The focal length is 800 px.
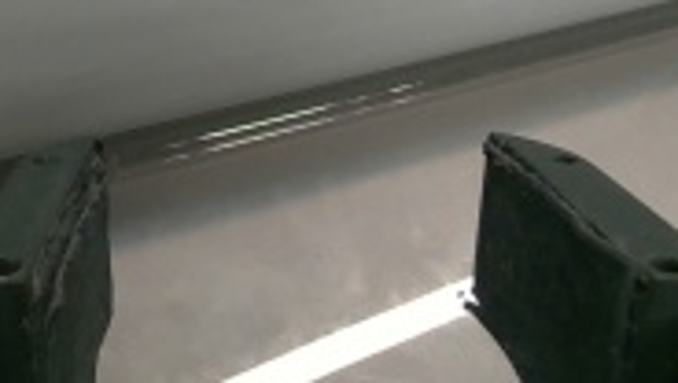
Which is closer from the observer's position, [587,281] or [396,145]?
[587,281]

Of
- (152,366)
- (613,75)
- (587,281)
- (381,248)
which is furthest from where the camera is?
(613,75)

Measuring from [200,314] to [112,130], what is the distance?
4.1cm

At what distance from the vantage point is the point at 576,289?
8.3 centimetres

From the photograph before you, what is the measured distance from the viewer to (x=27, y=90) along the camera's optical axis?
0.437ft

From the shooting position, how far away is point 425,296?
16.4 centimetres

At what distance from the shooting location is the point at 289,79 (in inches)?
6.78

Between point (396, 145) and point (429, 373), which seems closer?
point (429, 373)

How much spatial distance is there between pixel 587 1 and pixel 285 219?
0.099 meters

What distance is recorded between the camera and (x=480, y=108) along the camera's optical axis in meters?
0.197

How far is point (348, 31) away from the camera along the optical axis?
165 mm

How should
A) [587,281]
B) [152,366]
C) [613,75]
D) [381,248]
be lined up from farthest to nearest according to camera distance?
[613,75]
[381,248]
[152,366]
[587,281]

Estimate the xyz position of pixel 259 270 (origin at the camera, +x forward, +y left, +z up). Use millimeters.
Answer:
(157, 16, -15)

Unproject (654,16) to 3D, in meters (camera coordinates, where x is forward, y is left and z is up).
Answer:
(0.226, -0.082, 0.047)

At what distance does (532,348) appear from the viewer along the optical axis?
0.092 meters

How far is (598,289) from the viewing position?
3.11 inches

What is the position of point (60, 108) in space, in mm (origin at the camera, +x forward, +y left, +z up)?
(143, 52, 15)

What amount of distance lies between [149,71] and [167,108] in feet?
0.050

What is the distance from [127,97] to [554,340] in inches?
3.69

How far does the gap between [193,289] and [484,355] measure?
0.187ft

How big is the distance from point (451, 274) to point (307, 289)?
0.031 meters

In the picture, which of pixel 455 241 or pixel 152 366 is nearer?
pixel 152 366

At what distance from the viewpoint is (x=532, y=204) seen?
3.53 inches
